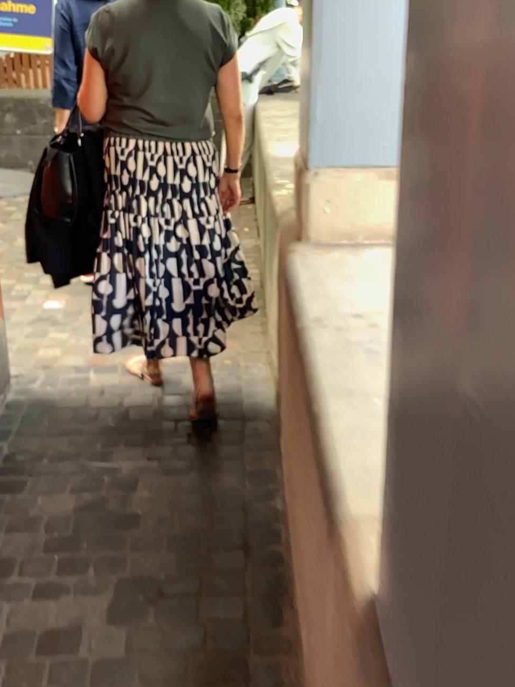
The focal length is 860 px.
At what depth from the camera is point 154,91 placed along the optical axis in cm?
260

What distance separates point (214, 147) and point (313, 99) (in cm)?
49

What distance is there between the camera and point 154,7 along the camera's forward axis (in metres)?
2.54

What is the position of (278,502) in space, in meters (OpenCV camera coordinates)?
(0.06, 0.46, 2.50)

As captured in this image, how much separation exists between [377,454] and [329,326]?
603mm

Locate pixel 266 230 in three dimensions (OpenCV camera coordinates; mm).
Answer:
(36, -467, 3528)

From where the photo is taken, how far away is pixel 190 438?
9.37 ft

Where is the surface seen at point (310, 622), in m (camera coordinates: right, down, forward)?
(0.09, 0.46, 1.44)

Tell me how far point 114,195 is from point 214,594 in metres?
1.30

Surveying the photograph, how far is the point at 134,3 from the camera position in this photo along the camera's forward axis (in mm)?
2534

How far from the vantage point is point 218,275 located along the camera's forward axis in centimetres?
282

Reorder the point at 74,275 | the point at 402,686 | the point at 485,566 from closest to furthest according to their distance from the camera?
1. the point at 485,566
2. the point at 402,686
3. the point at 74,275

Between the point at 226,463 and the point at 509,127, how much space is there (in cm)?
229

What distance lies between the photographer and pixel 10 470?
2670 millimetres

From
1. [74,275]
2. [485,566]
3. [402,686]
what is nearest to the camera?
[485,566]

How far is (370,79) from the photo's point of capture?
7.80ft

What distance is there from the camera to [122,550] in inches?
90.9

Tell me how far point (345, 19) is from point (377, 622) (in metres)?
1.77

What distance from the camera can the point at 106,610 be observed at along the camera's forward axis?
2099 mm

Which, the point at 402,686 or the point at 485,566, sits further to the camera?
the point at 402,686

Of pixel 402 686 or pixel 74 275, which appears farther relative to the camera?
pixel 74 275

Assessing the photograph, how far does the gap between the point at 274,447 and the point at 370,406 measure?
138cm
